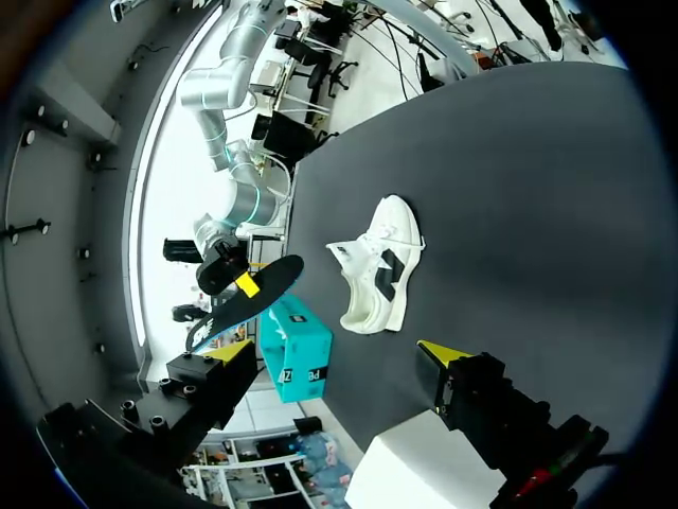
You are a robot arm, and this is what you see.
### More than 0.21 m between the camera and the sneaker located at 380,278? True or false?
true

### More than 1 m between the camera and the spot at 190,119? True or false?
true

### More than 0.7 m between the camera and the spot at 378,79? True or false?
true

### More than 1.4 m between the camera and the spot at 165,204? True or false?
true

